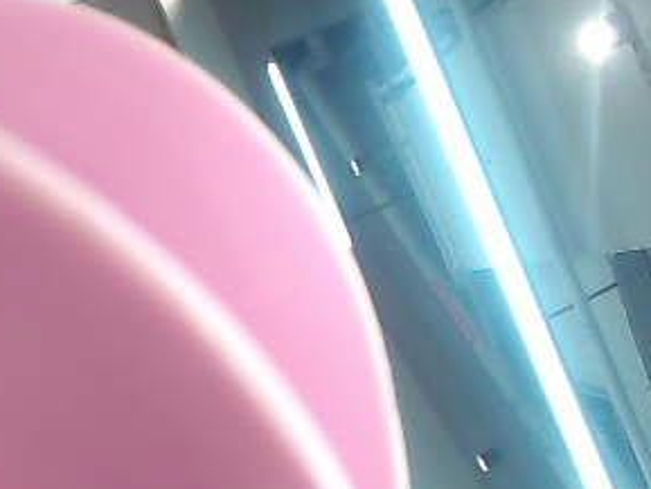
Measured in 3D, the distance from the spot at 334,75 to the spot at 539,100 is 177 cm.
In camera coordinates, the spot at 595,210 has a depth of 368 cm.
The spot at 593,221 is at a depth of 372 cm.
